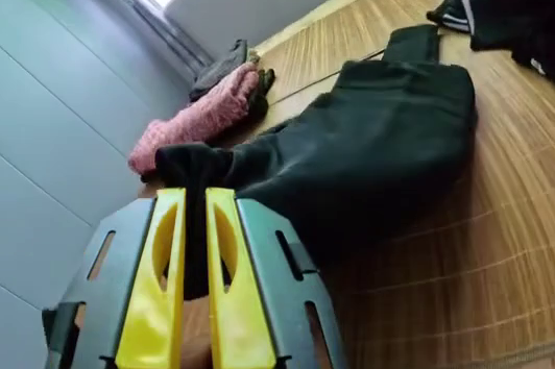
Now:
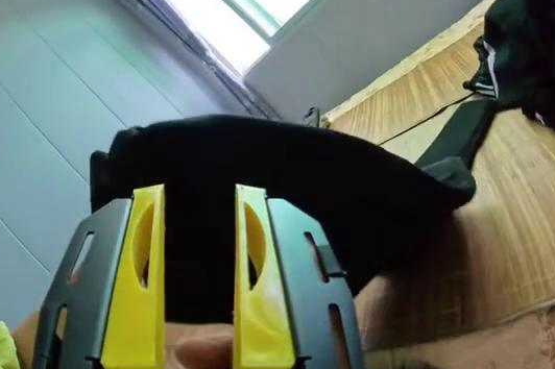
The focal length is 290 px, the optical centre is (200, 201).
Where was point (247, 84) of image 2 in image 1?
[168, 17]
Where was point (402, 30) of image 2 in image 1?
out of view
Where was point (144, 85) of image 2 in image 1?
[51, 25]
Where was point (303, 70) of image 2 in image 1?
[231, 1]
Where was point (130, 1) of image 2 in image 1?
out of view
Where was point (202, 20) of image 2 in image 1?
out of view
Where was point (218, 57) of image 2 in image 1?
out of view
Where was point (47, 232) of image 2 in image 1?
out of view
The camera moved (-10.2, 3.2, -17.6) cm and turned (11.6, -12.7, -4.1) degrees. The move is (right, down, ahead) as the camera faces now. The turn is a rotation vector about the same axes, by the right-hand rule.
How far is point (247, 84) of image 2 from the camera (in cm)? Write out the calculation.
Same point in image 1: (168, 17)
Lens distortion: too large to triangulate
Estimated depth ≈ 259.1 cm
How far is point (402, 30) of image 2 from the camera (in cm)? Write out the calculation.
Same point in image 1: out of view, so can't triangulate
Estimated depth ≈ 159.3 cm
